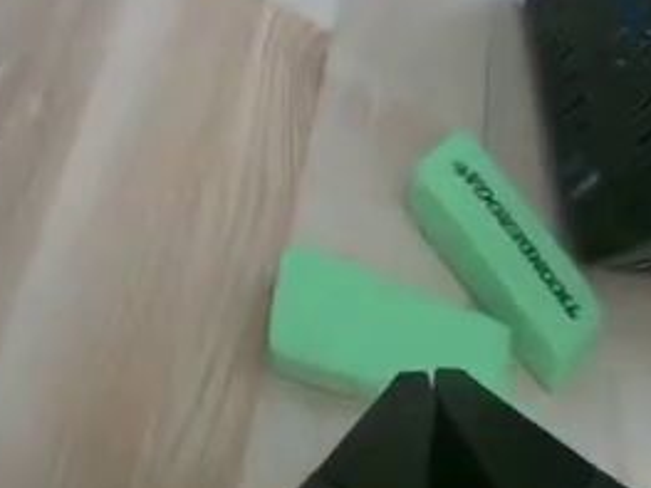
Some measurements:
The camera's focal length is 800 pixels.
Operator: Which is at a greater distance from the camera, the point at (21, 115) or the point at (476, 13)? Answer in a sentence.
Robot: Comparing the point at (476, 13) and the point at (21, 115), the more distant object is the point at (476, 13).
Operator: Which is at a greater distance from the camera, the point at (563, 412) or the point at (43, 16)? Answer in a sentence.
Robot: Comparing the point at (43, 16) and the point at (563, 412), the more distant object is the point at (563, 412).
Operator: Which is at a greater distance from the camera, the point at (419, 147) or the point at (125, 95)? Answer in a sentence.
Robot: Comparing the point at (125, 95) and the point at (419, 147), the more distant object is the point at (419, 147).
Operator: Quick one: depth of the point at (189, 419)? Answer in a sentence.
Robot: The point at (189, 419) sits 137mm from the camera.
Operator: What is the Euclidean distance between the point at (476, 13) and the point at (43, 16)? Answer in a sentence.
Robot: Going straight from the point at (476, 13) to the point at (43, 16) covers 113mm.
